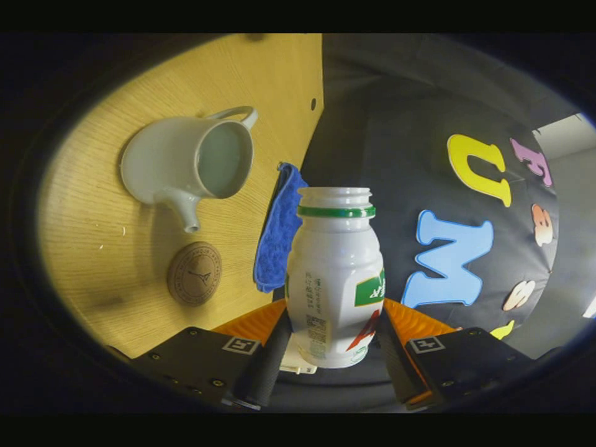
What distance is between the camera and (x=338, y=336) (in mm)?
97

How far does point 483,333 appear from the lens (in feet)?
0.168

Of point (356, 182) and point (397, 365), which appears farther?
point (356, 182)

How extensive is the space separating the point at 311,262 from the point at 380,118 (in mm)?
666

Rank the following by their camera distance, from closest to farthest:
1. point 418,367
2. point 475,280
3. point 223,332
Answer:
point 418,367 < point 223,332 < point 475,280

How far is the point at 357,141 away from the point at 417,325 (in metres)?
0.587

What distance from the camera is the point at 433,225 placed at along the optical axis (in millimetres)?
450

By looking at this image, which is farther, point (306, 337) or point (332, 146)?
point (332, 146)

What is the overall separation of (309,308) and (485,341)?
0.093 metres

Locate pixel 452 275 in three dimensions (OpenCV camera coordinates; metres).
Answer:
(0.432, 0.158, 0.435)

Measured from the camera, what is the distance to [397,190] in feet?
1.622

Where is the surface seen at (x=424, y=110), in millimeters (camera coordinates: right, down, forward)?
(410, -466, 509)

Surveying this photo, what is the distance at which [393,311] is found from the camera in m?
0.103

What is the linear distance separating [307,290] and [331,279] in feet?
0.052

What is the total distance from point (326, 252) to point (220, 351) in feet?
0.230

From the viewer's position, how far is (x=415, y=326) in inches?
3.25

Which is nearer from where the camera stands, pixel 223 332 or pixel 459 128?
pixel 223 332

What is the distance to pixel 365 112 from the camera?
56.5cm

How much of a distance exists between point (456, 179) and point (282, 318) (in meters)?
0.623

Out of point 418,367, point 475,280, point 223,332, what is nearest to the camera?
point 418,367

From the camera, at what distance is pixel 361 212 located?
9.2 cm

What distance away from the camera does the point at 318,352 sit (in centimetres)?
10.6

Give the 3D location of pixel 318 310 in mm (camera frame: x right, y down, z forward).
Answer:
(9, 50, 95)
